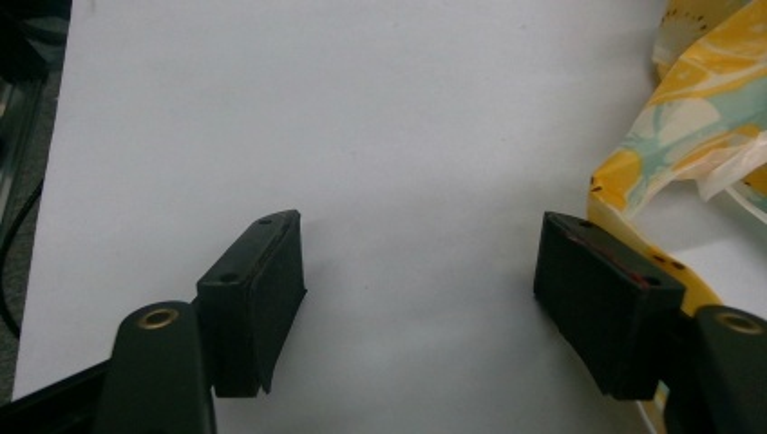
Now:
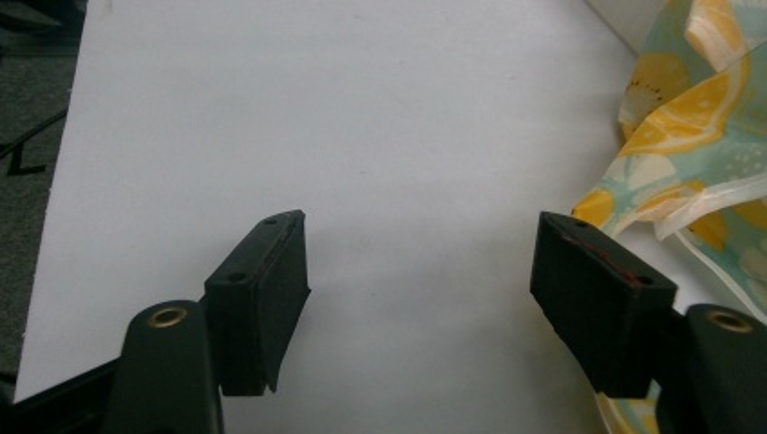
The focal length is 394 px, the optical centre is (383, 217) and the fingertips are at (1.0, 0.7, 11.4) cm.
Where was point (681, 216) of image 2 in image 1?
[731, 169]
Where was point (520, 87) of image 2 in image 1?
[532, 36]
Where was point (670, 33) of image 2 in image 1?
out of view
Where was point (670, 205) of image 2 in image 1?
[716, 157]
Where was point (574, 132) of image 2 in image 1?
[597, 81]
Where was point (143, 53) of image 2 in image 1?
[127, 50]
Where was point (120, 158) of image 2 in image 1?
[105, 163]
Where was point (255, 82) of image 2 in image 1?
[241, 66]
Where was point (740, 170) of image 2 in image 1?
out of view
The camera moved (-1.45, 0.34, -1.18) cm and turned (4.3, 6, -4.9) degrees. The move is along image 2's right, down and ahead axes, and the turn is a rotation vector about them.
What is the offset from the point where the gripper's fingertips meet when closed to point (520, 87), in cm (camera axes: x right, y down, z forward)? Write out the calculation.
In image 1: (532, 36)
Lens distortion: small
With the camera's turn undone = (532, 36) rotated by (-4.3, -6, 4.9) degrees = (496, 87)
Parallax in x = 496 − 520 = -24 px
Pixels from centre = 496 − 383 = 113 px
Depth = (focal length × move right − pixels from centre × move ahead) ÷ parallax = (394 × (-1.45) − 113 × (-1.18)) ÷ (-24) = (-571.3 − (-133.34)) ÷ (-24) = -437.96 ÷ (-24) = 18.2 cm
Right of the camera = (x − centre x) × depth ÷ focal length = (520 − 383) × 18.2 ÷ 394 = 6.3 cm
Down from the camera = (y − centre y) × depth ÷ focal length = (87 − 217) × 18.2 ÷ 394 = -6.0 cm
From the fingertips = (right, down, depth) − fingertips = (6.3, -6.0, 18.2) − (1.0, 0.7, 11.4) = (5.3, -6.7, 6.8) cm
Would the fingertips close on that exact spot? no
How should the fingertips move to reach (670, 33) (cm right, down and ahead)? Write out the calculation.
In image 1: out of view, so can't triangulate
Depth ≈ 14.8 cm
Right of the camera = (x − centre x) × depth ÷ focal length = (670 − 383) × 14.8 ÷ 394 = 10.8 cm
Down from the camera = (y − centre y) × depth ÷ focal length = (33 − 217) × 14.8 ÷ 394 = -6.9 cm
From the fingertips = (right, down, depth) − fingertips = (10.8, -6.9, 14.8) − (1.0, 0.7, 11.4) = (9.8, -7.6, 3.4) cm
Would the fingertips close on that exact spot? no
